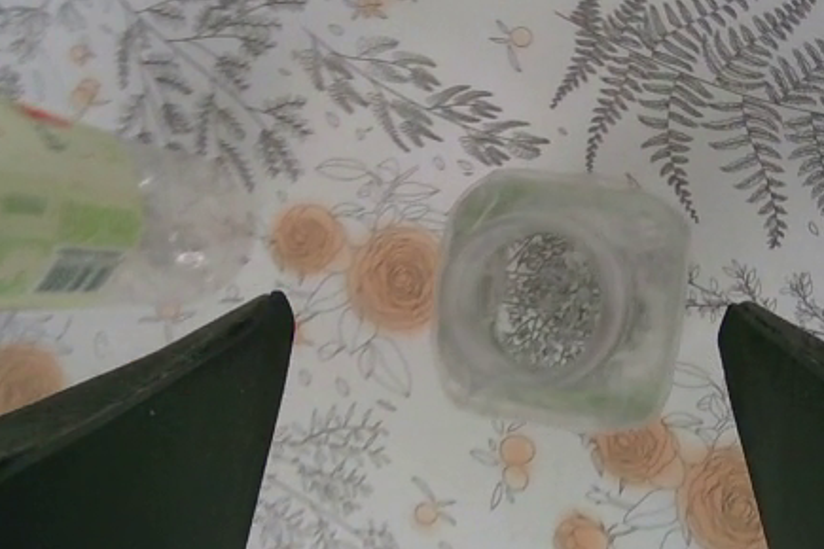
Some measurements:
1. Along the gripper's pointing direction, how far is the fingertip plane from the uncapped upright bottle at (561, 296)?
7.6 cm
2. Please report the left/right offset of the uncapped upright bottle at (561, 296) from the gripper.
1.9 cm to the right
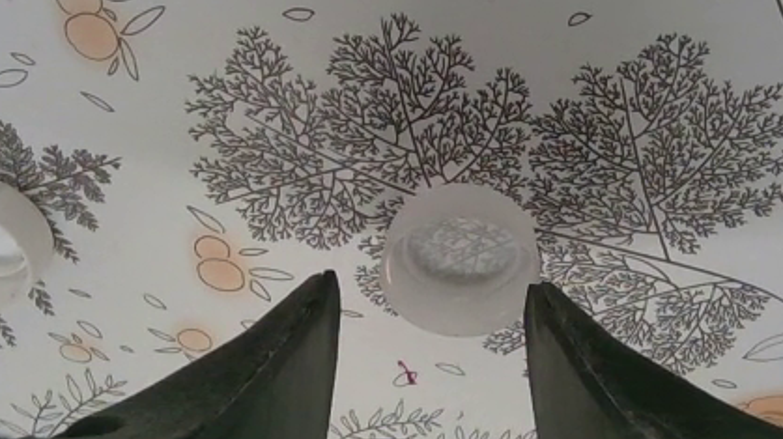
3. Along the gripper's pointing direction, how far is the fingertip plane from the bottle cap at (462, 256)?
1.3 cm
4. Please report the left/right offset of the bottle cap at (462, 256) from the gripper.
0.7 cm to the right
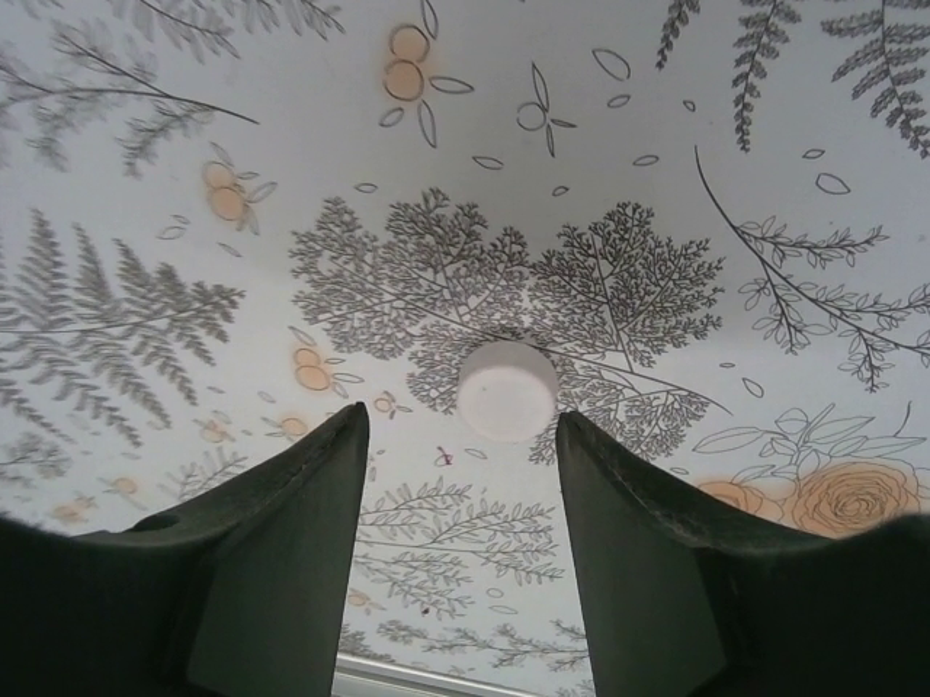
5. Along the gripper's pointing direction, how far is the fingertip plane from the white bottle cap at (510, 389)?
1.4 cm
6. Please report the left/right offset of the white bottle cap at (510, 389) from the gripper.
1.4 cm to the right
